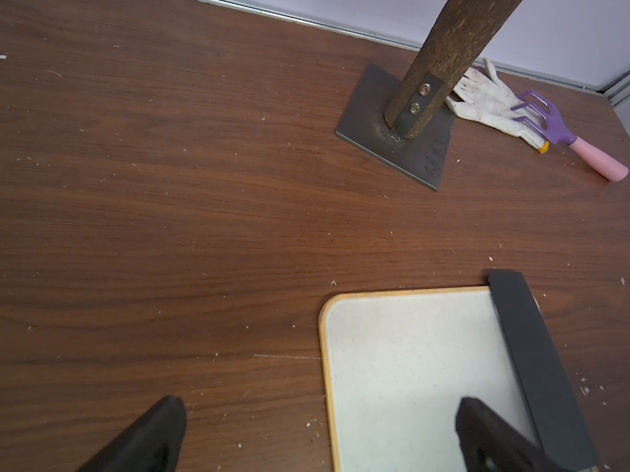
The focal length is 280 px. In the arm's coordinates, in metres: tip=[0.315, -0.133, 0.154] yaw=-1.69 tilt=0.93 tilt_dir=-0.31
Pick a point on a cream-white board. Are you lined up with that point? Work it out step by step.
Cream-white board: at (414, 347)
Spot straight below the gripper: (274, 386)
Error right in the picture ~ 0.125 m
Error up in the picture ~ 0.029 m
Picture right, in the arm's axes = (cos(yaw), sin(yaw)) = (cos(-1.69), sin(-1.69)) = (-0.119, -0.993)
Picture up, in the arm's axes = (-sin(yaw), cos(yaw)) = (0.993, -0.119)
Move = error right * picture right + error up * picture up = 0.125 * (-0.119, -0.993) + 0.029 * (0.993, -0.119) = (0.014, -0.128) m
New position = tip + move = (0.315, -0.133) + (0.014, -0.128) = (0.329, -0.261) m
Distance to move = sqrt(0.014**2 + (-0.128)**2) = 0.129 m
Lined up (within 0.02 m)? 0.129 >= 0.02, so no
